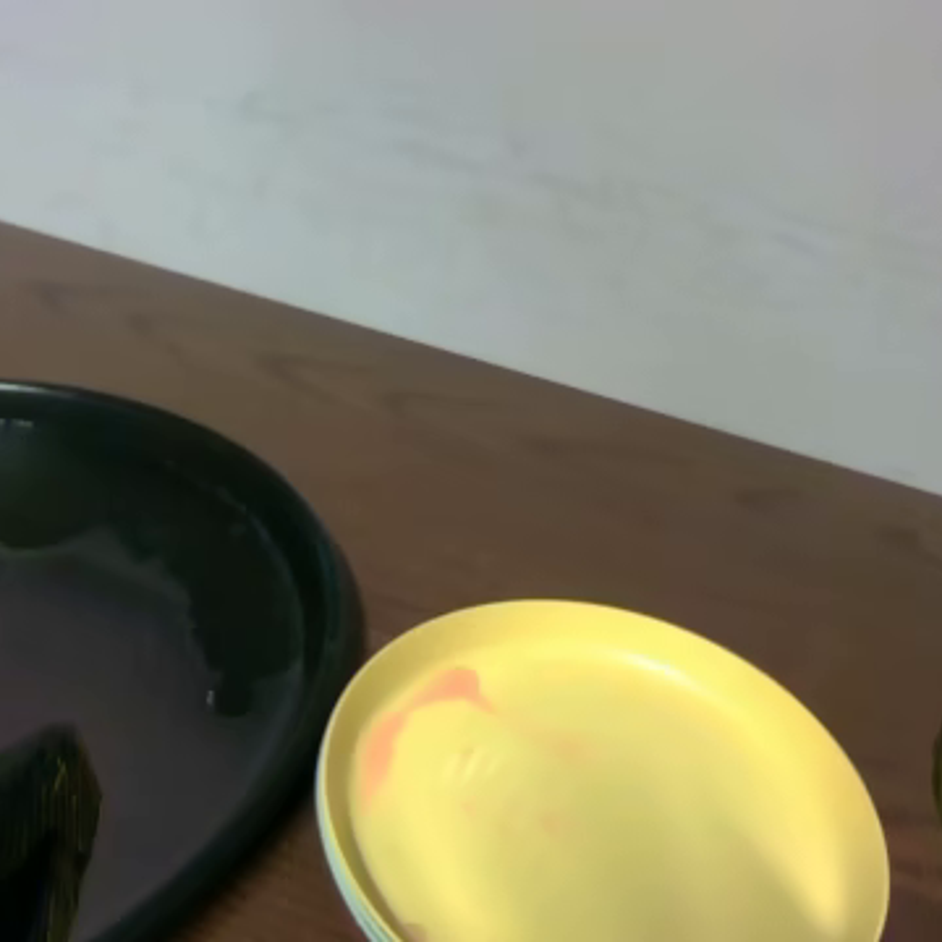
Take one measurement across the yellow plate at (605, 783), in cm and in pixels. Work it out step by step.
Real size ≈ 19.1 cm
Opposite edges: (317, 770), (856, 770)
Size in the image = 856 - 317 = 539 px
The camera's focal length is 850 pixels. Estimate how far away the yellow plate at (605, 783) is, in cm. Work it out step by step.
Distance = focal length × real size / size in the image = 850 × 19.1 / 539 = 30.1 cm
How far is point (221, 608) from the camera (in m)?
0.36
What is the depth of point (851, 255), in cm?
54.7
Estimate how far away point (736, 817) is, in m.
0.31
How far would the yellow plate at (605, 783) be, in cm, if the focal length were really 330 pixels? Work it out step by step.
Distance = focal length × real size / size in the image = 330 × 19.1 / 539 = 11.7 cm
